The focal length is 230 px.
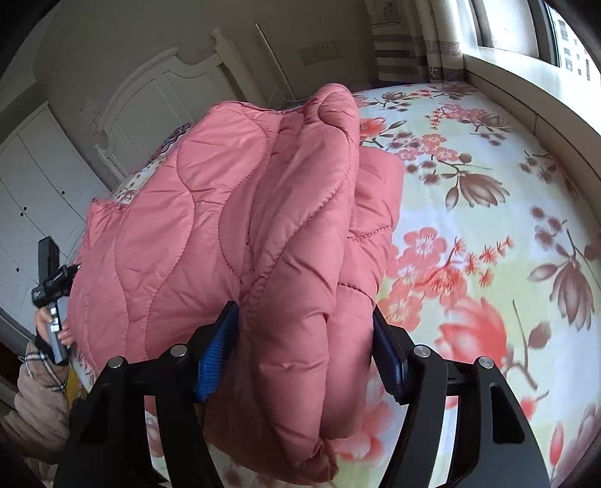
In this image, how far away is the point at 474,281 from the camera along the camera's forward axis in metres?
0.140

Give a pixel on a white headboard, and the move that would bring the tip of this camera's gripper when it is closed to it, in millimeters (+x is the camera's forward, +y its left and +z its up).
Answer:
(150, 113), offset (932, 968, 906)

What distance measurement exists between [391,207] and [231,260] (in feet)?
0.338

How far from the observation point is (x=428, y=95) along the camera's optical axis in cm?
32.5

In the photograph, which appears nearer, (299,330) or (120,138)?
(299,330)

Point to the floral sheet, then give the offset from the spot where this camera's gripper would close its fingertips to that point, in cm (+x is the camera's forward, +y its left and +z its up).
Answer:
[470,225], offset (3.7, -15.0, 5.7)

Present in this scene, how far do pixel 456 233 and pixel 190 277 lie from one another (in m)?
0.210

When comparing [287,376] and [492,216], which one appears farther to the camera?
[492,216]

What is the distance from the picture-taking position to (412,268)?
0.165 meters

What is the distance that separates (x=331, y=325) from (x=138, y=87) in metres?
1.659

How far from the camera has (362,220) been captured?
122 mm

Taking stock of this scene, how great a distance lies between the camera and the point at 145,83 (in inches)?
34.60

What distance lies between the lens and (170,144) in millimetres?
934

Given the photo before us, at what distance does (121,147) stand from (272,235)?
202.9 cm

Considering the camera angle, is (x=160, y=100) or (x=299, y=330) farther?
(x=160, y=100)

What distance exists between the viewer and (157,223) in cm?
14.6

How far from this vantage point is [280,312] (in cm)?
8.3

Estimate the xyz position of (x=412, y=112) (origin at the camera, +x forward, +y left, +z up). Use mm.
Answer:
(302, -183, 224)

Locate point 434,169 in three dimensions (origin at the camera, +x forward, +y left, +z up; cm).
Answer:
(21.8, -14.9, 8.9)
